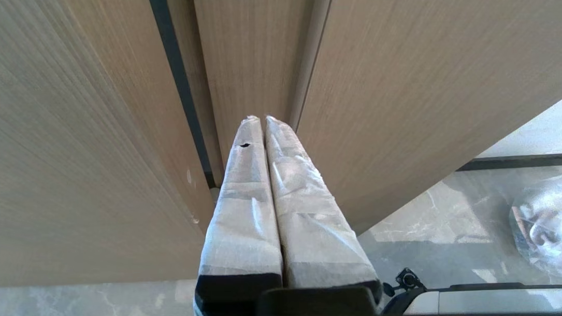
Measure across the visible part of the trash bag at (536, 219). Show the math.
Actual size ≈ 19.2 cm
Endpoints: (536, 183), (536, 267)
Size in the image = 267 − 183 = 84 px
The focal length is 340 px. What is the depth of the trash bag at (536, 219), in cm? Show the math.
Depth = focal length × actual size / size in the image = 340 × 19.2 / 84 = 77.7 cm
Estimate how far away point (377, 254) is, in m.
0.783
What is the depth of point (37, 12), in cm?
9.0
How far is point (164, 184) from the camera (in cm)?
20.4
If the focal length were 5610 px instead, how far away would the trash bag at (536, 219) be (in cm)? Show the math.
Depth = focal length × actual size / size in the image = 5610 × 19.2 / 84 = 1282.3 cm
